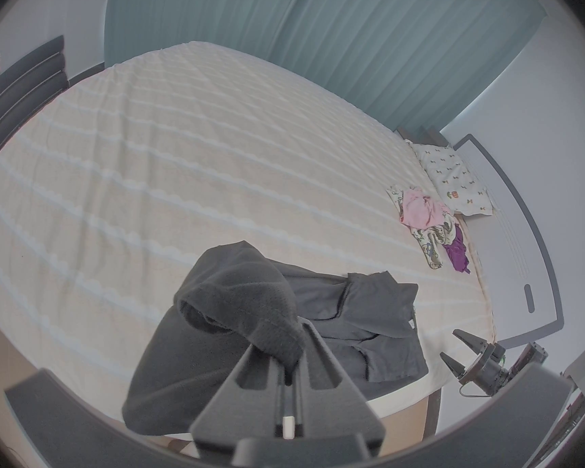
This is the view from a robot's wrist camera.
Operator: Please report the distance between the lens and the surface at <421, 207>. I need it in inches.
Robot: The camera is 19.2 in from the surface at <421, 207>.
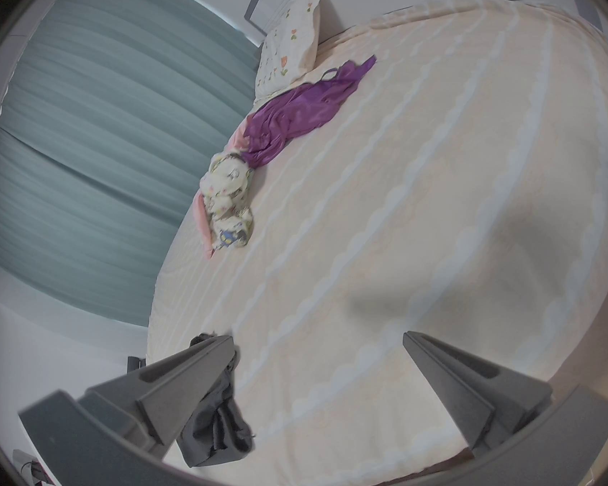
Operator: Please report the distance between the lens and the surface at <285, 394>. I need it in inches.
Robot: The camera is 6.2 in from the surface at <285, 394>.
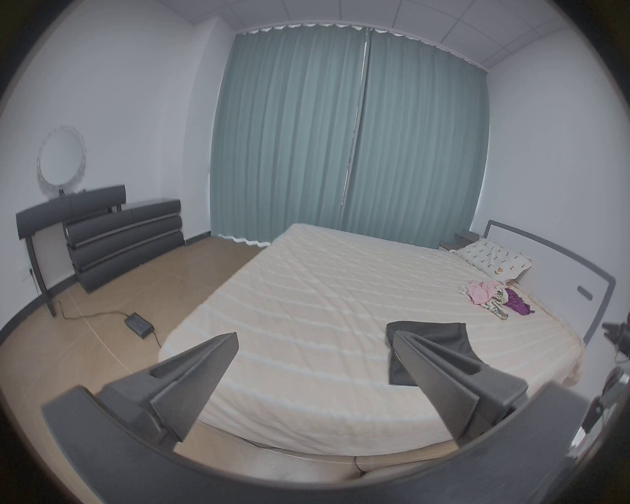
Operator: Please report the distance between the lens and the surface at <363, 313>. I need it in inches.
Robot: The camera is 20.6 in from the surface at <363, 313>.
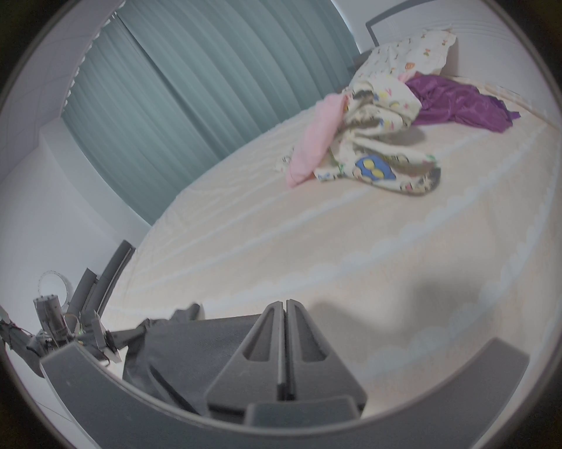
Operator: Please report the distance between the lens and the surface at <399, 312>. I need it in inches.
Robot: The camera is 3.0 in from the surface at <399, 312>.
